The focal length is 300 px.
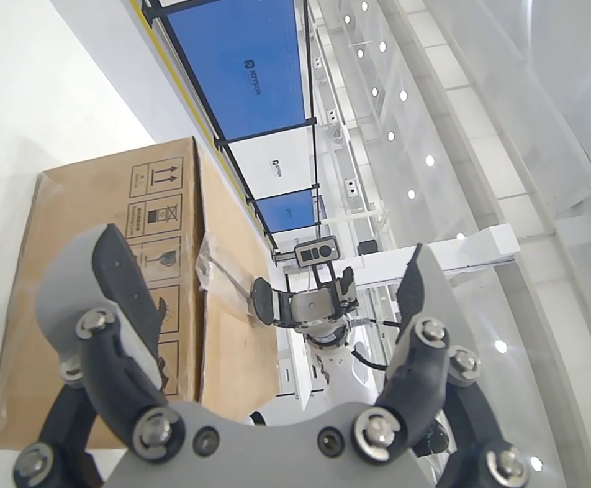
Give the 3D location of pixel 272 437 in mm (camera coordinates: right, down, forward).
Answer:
(-5, 41, 62)

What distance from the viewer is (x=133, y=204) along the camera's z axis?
234 mm

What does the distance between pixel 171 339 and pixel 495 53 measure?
6143 millimetres

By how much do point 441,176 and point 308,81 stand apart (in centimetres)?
407.2

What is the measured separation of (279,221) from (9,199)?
13.959 ft

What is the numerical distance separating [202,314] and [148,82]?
82.33 inches

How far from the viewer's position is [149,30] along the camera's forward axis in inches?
72.74

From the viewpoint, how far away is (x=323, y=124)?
21.209 feet

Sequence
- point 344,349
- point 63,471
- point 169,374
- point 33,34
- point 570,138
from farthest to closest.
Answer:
point 570,138
point 344,349
point 33,34
point 169,374
point 63,471

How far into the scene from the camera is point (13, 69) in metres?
0.240

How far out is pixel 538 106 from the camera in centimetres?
413.1

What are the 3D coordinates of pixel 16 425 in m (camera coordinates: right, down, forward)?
(-0.193, 0.127, 0.182)

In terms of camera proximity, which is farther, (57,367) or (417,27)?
(417,27)

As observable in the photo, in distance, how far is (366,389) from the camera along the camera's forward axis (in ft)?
1.428

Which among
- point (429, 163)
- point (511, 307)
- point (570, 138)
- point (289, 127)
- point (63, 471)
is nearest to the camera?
point (63, 471)

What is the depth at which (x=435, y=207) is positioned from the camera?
5.791 m

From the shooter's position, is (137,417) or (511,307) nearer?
(137,417)

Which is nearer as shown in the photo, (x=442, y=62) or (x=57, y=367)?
(x=57, y=367)

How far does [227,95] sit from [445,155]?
14.772 ft

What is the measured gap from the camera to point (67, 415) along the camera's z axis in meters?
0.071

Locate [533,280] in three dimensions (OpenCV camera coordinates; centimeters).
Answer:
(342.1, 52.2, 443.3)

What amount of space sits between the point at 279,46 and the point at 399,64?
5043mm

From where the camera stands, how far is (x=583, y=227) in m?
4.050
